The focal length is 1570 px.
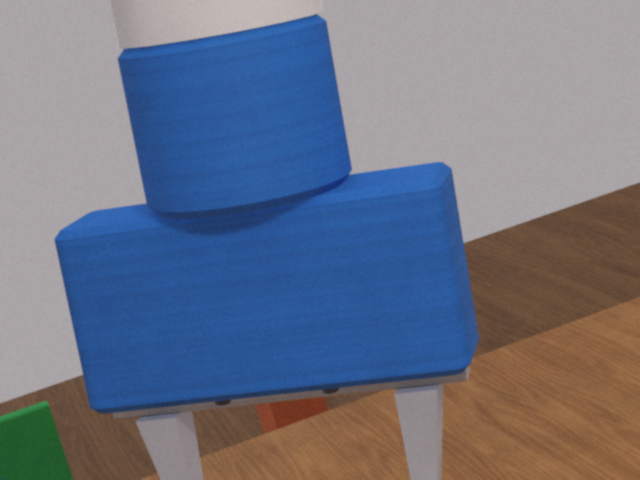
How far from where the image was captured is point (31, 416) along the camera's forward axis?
3.29 meters

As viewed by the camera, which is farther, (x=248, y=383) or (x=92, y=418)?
(x=92, y=418)

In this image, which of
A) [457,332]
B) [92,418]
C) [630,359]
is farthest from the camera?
[92,418]

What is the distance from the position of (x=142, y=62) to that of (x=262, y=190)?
0.164 feet

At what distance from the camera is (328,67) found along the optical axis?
1.503 feet

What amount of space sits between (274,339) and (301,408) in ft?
7.83

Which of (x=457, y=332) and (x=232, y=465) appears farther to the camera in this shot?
(x=232, y=465)

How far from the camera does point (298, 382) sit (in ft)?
1.53

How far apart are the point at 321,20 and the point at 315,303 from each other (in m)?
0.08

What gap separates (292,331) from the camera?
0.46 meters

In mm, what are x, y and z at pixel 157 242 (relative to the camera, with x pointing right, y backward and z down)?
(-48, -466, 1)

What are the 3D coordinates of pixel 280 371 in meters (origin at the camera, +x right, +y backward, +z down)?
(-0.012, -0.467, 0.039)

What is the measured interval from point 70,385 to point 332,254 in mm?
4263

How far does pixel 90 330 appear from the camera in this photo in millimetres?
476

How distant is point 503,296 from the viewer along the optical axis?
14.260ft

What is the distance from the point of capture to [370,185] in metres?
0.46

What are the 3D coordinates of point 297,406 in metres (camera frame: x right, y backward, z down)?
(-0.041, -2.833, 0.301)

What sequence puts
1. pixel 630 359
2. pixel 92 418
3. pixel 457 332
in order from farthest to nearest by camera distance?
pixel 92 418, pixel 630 359, pixel 457 332

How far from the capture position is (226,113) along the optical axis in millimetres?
439

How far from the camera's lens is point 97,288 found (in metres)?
0.47
